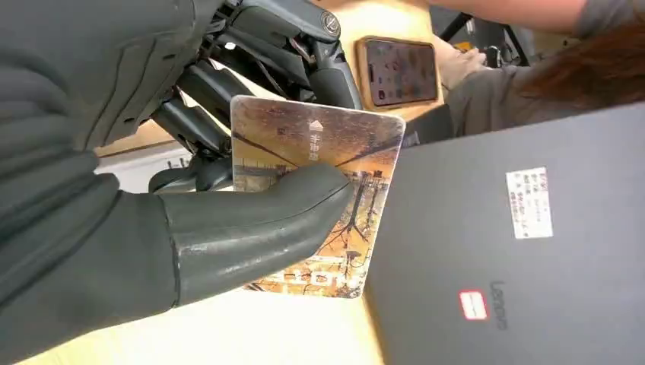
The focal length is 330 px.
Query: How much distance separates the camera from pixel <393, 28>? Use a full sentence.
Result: The image puts pixel <393, 28> at a depth of 40.7 cm.
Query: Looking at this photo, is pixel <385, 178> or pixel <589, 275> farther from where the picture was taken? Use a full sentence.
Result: Of the pair pixel <385, 178> and pixel <589, 275>, the one farther out is pixel <589, 275>.
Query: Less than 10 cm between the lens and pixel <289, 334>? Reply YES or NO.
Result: NO.
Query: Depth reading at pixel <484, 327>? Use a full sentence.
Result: From the lens, pixel <484, 327> is about 31.6 cm away.
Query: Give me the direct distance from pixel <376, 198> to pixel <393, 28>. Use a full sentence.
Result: The distance of pixel <376, 198> from pixel <393, 28> is about 34.1 cm.
